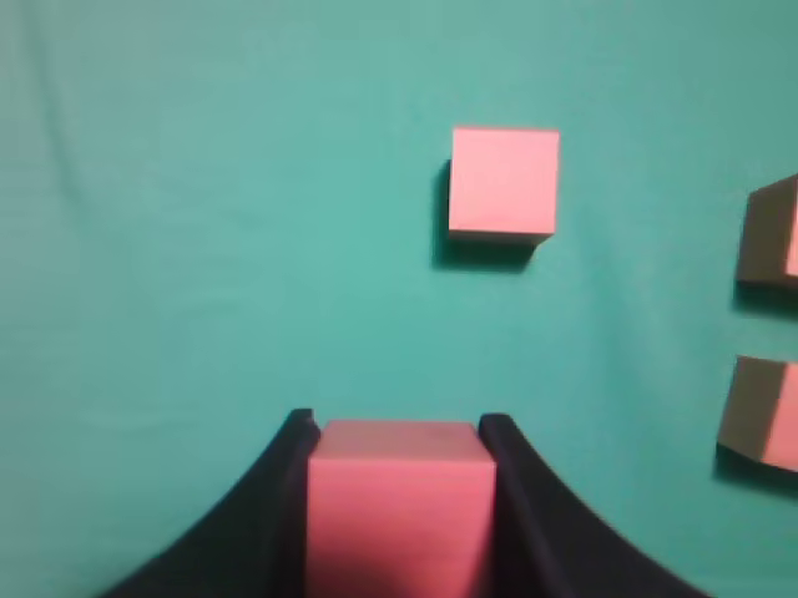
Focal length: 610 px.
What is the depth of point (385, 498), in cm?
10.0
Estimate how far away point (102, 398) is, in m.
0.207
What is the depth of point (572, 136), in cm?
19.9
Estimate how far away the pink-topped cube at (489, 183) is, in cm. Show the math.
Real size: about 2.9 cm
Edge pixels: (450, 182), (557, 187)
Size in the image = sqrt((557 - 450)^2 + (187 - 182)^2) = 107 px
Distance from the camera = focal length * real size / size in the image = 610 * 2.9 / 107 = 16.5 cm
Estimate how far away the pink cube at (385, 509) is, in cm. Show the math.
Real size: about 3.0 cm
Edge pixels: (308, 509), (493, 509)
Size in the image = 493 - 308 = 185 px
Distance from the camera = focal length * real size / size in the image = 610 * 3.0 / 185 = 9.9 cm
